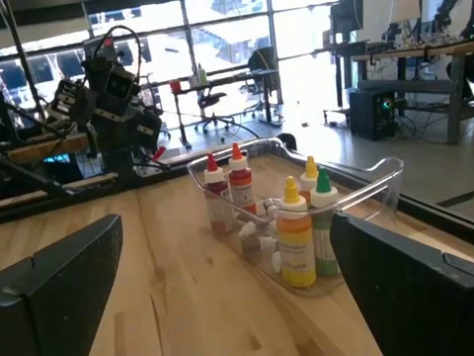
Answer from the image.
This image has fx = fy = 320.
- the green cap distance from lens: 33 centimetres
- the red-labelled bottle at (x=219, y=208) forward offset from fingertips along the gripper's axis: 34 centimetres
- L/R of the green cap w.r.t. gripper: right
